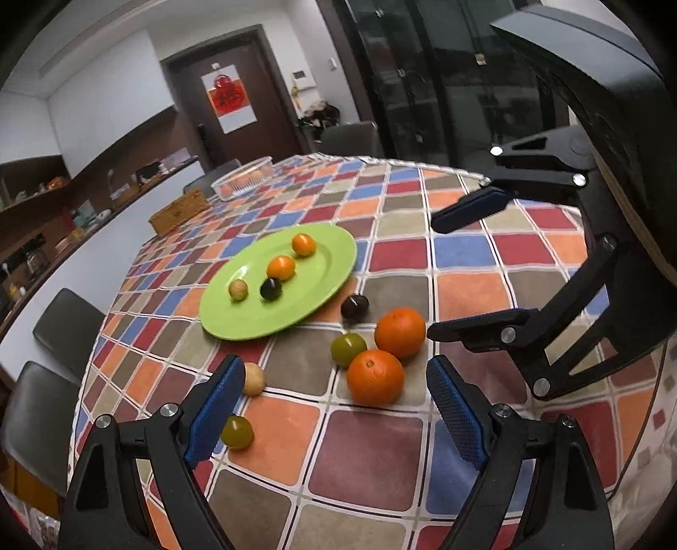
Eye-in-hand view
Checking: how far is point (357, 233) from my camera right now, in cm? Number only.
37
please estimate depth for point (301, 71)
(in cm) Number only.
180
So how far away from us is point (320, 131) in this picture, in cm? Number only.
197
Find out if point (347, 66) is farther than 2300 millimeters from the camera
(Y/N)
N
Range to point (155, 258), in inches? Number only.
27
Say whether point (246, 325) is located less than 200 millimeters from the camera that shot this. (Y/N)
N
